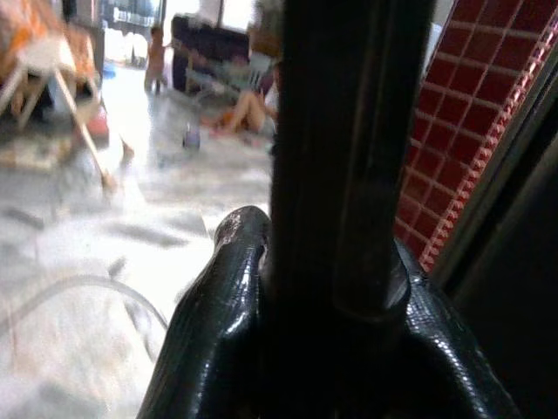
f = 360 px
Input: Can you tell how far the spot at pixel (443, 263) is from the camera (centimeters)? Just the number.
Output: 69.3
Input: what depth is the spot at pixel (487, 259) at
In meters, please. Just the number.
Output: 0.708
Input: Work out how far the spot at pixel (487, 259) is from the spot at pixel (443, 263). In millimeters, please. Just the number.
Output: 97
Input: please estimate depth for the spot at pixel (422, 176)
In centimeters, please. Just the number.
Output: 66.6
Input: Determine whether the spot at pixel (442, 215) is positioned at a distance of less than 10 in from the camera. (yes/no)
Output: No
